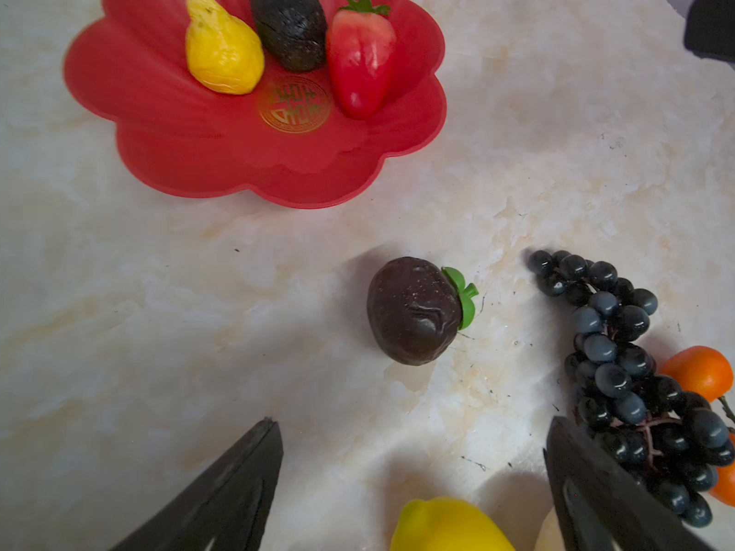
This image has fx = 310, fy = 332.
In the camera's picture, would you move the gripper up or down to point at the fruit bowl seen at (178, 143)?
up
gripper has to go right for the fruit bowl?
no
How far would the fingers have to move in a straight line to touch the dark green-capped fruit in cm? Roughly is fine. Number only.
8
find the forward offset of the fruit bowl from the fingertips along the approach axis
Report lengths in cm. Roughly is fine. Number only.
16
